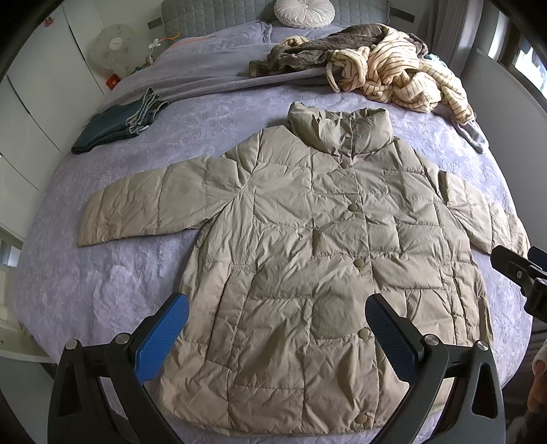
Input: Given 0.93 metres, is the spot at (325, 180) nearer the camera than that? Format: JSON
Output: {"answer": true}
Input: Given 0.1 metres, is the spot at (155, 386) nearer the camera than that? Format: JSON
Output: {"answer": false}
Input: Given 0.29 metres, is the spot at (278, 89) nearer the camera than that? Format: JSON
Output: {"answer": false}
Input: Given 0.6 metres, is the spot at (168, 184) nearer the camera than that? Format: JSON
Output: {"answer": true}
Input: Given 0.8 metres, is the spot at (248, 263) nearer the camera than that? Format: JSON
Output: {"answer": true}
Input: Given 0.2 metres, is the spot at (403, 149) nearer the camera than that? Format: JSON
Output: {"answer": false}
